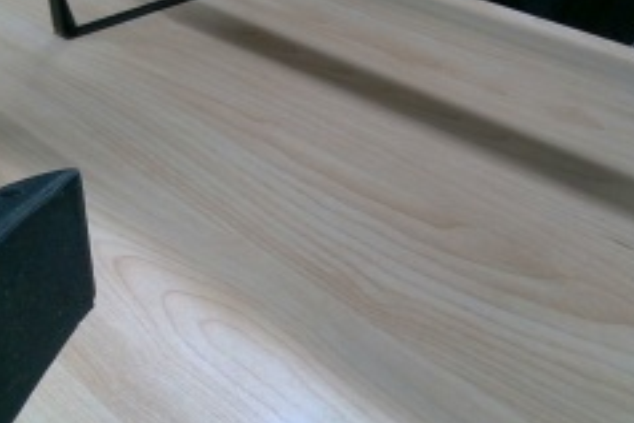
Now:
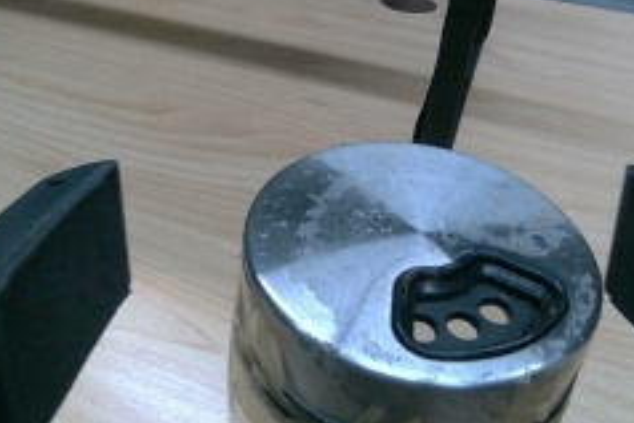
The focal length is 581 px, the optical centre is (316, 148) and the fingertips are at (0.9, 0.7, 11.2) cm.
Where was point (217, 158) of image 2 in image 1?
[524, 308]
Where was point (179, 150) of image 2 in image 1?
[480, 288]
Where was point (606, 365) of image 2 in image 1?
out of view
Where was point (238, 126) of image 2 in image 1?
[538, 263]
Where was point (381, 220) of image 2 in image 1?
out of view
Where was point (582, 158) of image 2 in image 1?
out of view
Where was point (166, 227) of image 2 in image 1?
[489, 407]
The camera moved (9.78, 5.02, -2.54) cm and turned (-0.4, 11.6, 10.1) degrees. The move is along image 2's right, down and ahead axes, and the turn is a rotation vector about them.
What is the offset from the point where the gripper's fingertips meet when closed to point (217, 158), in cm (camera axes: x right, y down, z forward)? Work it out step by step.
In image 1: (524, 308)
Lens distortion: small
Corrected for the turn = (524, 308) rotated by (0.4, -11.6, -10.1) degrees = (422, 268)
Disparity in x = 422 - 217 = 205 px
Pixels from centre = 422 - 316 = 106 px
Depth = (focal length * move right - pixels from centre * move ahead) / disparity = (581 * 9.78 - 106 * (-2.54)) / 205 = (5682.18 - (-269.24)) / 205 = 5951.42 / 205 = 29.0 cm
Right of the camera = (x - centre x) * depth / focal length = (217 - 316) * 29.0 / 581 = -4.9 cm
Down from the camera = (y - centre y) * depth / focal length = (158 - 148) * 29.0 / 581 = 0.5 cm
Offset = (right, down, depth) - fingertips = (-4.9, 0.5, 29.0) - (0.9, 0.7, 11.2) = (-5.8, -0.2, 17.8) cm
Between the fingers? no
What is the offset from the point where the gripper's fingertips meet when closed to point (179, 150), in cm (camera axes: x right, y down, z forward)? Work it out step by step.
In image 1: (480, 288)
Lens distortion: small
Corrected for the turn = (480, 288) rotated by (0.4, -11.6, -10.1) degrees = (379, 259)
Disparity in x = 379 - 179 = 200 px
Pixels from centre = 379 - 316 = 63 px
Depth = (focal length * move right - pixels from centre * move ahead) / disparity = (581 * 9.78 - 63 * (-2.54)) / 200 = (5682.18 - (-160.02)) / 200 = 5842.2 / 200 = 29.2 cm
Right of the camera = (x - centre x) * depth / focal length = (179 - 316) * 29.2 / 581 = -6.9 cm
Down from the camera = (y - centre y) * depth / focal length = (150 - 148) * 29.2 / 581 = 0.1 cm
Offset = (right, down, depth) - fingertips = (-6.9, 0.1, 29.2) - (0.9, 0.7, 11.2) = (-7.8, -0.6, 18.0) cm
Between the fingers? no
